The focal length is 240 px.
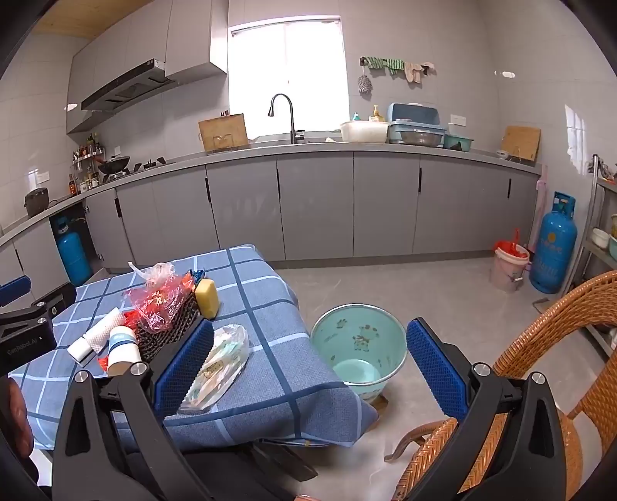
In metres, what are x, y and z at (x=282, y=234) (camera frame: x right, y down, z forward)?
(-0.159, -0.118, 1.426)

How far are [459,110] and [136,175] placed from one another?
258.9 centimetres

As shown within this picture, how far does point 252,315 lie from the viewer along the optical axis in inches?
17.01

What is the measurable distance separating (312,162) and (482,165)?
1124 mm

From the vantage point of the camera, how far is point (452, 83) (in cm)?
137.9

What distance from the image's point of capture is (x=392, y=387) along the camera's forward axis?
719mm

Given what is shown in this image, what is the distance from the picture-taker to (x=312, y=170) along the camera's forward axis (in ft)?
4.12

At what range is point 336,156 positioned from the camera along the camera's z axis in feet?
4.00

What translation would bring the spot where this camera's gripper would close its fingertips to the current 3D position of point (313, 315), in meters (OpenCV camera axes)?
(0.021, 0.268, 1.020)

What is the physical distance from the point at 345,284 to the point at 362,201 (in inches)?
19.23

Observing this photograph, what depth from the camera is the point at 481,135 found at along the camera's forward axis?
155.3 centimetres

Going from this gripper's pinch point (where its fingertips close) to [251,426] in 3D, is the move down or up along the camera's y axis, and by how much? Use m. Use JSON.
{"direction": "down", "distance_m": 0.195}

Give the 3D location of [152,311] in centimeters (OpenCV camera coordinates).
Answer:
(-27.2, 10.2, 34.1)

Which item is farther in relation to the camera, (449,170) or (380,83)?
(380,83)

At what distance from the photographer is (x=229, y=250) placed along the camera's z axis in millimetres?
701

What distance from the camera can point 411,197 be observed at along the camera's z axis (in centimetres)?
130.7

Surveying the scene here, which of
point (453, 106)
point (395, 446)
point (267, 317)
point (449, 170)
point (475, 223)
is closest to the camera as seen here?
point (267, 317)

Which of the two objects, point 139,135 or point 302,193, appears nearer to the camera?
point 302,193

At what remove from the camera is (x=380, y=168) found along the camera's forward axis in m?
1.24

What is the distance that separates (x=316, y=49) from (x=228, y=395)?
2.12m

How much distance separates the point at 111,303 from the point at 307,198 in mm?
1106

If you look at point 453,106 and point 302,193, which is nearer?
point 302,193

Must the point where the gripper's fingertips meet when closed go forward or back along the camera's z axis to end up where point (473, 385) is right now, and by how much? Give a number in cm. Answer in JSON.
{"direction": "back", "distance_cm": 7.1}

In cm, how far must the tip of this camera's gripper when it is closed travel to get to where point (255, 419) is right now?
23.2

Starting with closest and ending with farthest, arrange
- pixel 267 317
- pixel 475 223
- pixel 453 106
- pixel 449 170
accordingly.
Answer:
pixel 267 317, pixel 449 170, pixel 475 223, pixel 453 106

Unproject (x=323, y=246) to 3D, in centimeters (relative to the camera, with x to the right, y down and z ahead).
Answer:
(9.1, -4.4, 146.1)

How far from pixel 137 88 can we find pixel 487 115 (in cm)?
315.2
